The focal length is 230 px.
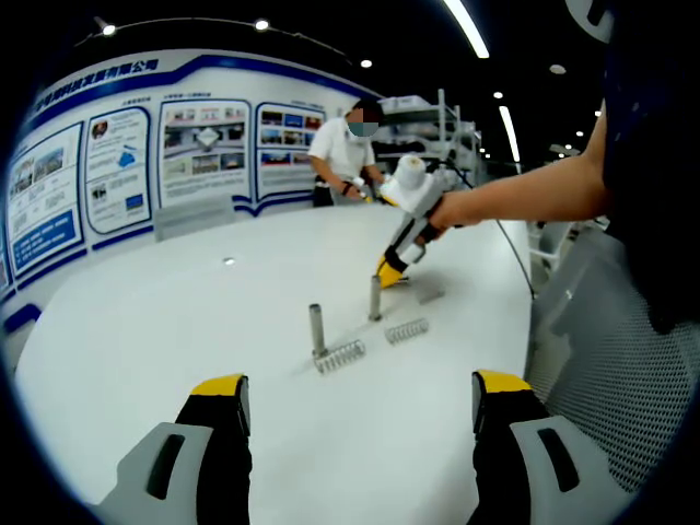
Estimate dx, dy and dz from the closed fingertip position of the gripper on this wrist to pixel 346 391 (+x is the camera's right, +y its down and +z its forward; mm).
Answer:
(-12, 50, 70)

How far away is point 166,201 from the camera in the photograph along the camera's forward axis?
150.1 cm

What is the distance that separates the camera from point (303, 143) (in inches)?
97.51

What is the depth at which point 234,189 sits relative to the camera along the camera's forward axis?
2034 millimetres

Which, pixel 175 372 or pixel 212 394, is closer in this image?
pixel 212 394

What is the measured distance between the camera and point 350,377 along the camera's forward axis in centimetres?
20.1

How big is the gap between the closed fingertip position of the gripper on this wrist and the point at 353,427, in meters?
0.073

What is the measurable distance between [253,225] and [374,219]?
52.6cm

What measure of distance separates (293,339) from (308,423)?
0.376 feet

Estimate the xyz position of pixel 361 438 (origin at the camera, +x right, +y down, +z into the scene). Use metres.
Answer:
(0.004, 0.127, 0.140)

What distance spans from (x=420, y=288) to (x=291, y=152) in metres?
2.605

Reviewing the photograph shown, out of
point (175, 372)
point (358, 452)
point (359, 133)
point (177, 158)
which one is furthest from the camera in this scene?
point (177, 158)

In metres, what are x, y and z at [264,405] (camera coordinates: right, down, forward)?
(-0.079, 0.118, 0.163)

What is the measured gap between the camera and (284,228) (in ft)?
2.745

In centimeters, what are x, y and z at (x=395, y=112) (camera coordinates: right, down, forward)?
(49.0, -194.5, 238.4)

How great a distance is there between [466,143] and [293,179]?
8.789ft

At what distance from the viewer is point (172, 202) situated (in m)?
1.548

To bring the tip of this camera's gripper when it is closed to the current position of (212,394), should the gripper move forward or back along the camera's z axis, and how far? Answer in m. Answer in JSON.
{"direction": "back", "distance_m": 0.039}

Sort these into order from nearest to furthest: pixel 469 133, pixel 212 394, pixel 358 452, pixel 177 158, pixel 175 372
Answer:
pixel 212 394 < pixel 358 452 < pixel 175 372 < pixel 177 158 < pixel 469 133

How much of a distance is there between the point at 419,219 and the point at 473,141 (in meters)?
3.571

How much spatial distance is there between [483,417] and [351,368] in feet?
0.522

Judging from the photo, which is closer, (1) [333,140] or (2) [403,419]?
(2) [403,419]

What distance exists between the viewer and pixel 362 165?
5.122ft

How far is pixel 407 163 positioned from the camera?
273 millimetres

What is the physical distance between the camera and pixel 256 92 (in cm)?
177.5

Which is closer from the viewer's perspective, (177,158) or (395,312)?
(395,312)

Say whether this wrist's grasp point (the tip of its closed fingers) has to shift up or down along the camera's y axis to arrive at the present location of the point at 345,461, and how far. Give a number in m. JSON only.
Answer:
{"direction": "down", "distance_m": 0.076}
